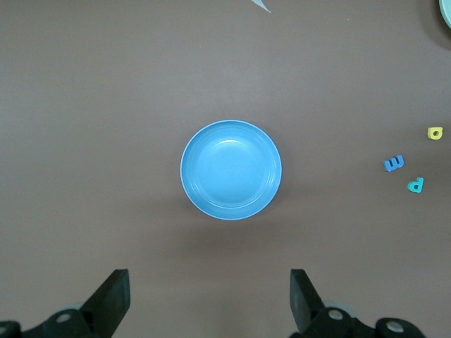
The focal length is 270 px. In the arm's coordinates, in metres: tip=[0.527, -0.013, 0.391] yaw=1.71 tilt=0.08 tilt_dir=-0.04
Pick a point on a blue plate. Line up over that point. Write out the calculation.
Blue plate: pixel (230, 170)
Going straight down, the gripper lands at: (225, 170)
Gap right in the image ≈ 0.010 m
Gap up in the image ≈ 0.000 m
Image right, in the arm's axes = (cos(yaw), sin(yaw)) = (cos(1.71), sin(1.71)) = (-0.139, 0.990)
Image up, in the arm's axes = (-sin(yaw), cos(yaw)) = (-0.990, -0.139)
Move = gap right × image right + gap up × image up = 0.010 × (-0.139, 0.990) + 0.000 × (-0.990, -0.139) = (-0.001, 0.010) m
Target = tip + move = (0.527, -0.013) + (-0.001, 0.010) = (0.526, -0.003) m
Length of the move = √((-0.001)² + 0.010²) = 0.010 m
Lined up to begin with (within 0.02 m)? 0.010 < 0.02, so yes
